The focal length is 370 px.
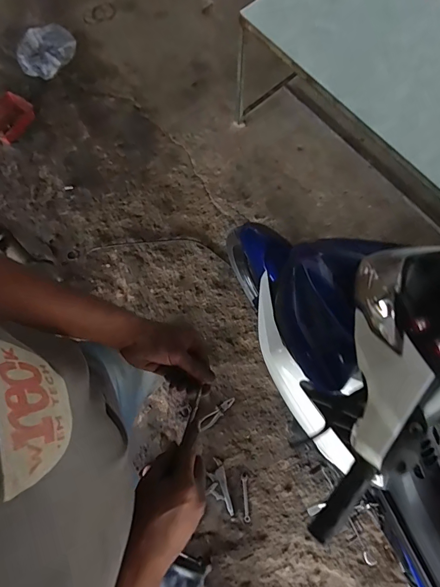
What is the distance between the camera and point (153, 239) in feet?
5.099

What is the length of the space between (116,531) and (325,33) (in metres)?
1.437

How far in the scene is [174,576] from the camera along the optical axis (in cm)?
112.2

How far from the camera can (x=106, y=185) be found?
5.246 ft

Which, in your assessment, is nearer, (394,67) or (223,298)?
(394,67)

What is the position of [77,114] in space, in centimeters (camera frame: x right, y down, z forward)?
(-65.2, -81.9, 167.4)

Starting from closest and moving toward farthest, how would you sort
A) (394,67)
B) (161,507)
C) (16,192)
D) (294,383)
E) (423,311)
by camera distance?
(161,507) < (423,311) < (294,383) < (394,67) < (16,192)

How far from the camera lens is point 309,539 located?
1.294 m

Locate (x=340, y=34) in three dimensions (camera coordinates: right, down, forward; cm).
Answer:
(39.0, -83.8, 118.8)

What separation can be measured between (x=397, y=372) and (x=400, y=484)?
21.08 inches

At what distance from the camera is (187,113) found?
1.768 m

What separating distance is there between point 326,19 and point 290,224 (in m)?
0.717

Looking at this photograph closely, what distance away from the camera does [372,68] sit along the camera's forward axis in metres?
1.146

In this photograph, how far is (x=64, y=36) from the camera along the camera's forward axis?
5.385 ft

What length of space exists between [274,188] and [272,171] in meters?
0.086

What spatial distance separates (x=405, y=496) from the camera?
81.0 cm

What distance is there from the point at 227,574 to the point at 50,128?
1.925 metres

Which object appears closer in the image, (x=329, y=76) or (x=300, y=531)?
(x=329, y=76)

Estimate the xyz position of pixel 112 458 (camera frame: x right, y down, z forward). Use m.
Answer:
(-0.102, 0.156, 0.348)

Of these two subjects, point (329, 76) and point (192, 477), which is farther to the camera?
point (329, 76)

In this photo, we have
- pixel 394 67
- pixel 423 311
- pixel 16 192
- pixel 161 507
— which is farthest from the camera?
pixel 16 192

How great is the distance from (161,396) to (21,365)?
1227mm

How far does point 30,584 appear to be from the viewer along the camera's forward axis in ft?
0.675
